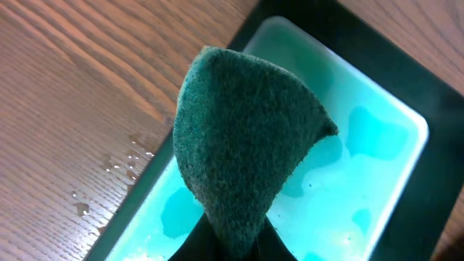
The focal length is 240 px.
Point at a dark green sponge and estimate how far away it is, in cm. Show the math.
Location: (251, 122)
Endpoints: (194, 193), (285, 70)
Size in pixels = √((285 − 194)² + (193 − 70)²) = 153 px
Real size ≈ 4.9 cm
Depth = focal length × real size / size in pixels = 240 × 4.9 / 153 = 7.7 cm
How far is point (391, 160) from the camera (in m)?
0.194
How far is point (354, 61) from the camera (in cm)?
18.8
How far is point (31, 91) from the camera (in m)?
0.161
